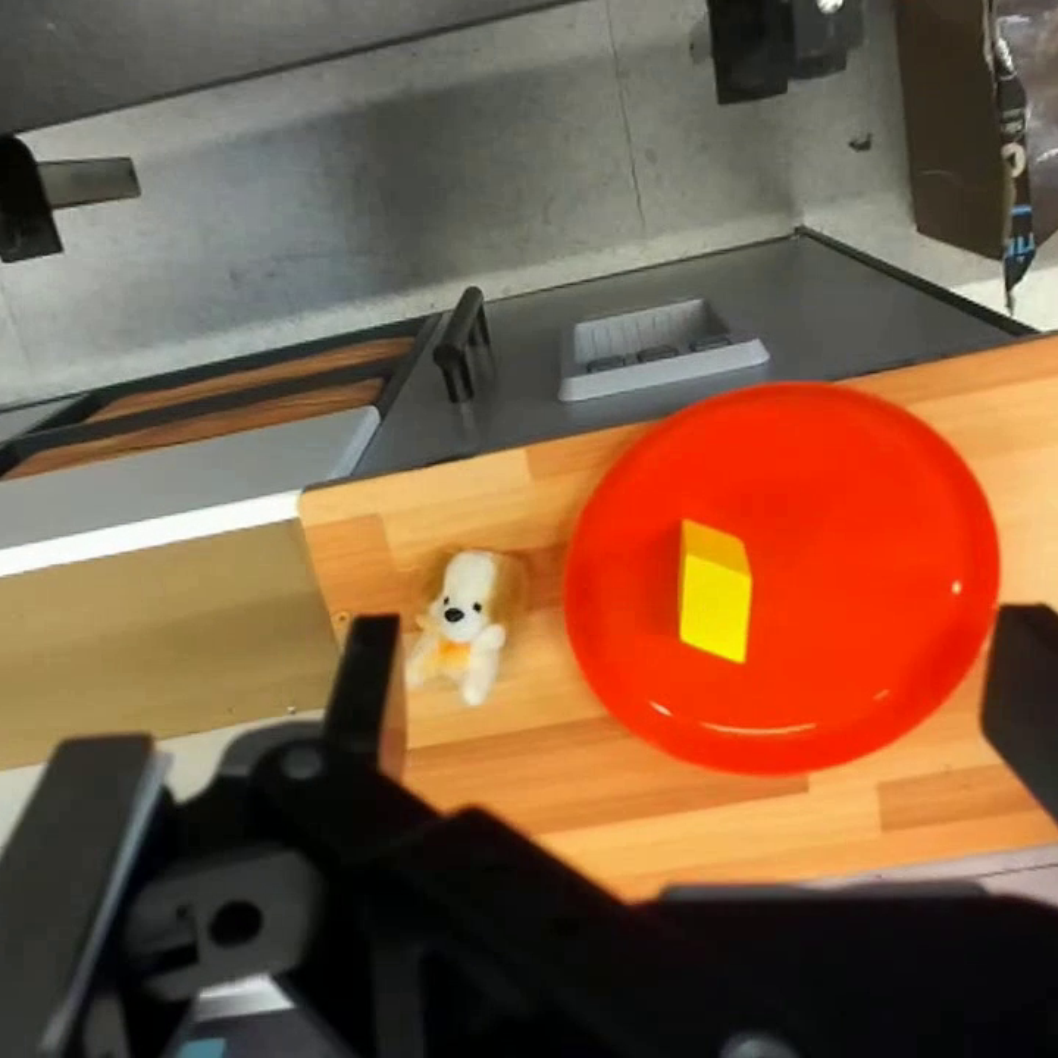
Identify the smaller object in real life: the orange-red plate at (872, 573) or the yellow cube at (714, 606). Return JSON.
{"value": "yellow cube"}
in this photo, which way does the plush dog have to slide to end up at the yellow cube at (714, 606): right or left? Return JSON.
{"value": "right"}
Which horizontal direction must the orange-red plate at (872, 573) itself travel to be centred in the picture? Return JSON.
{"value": "left"}
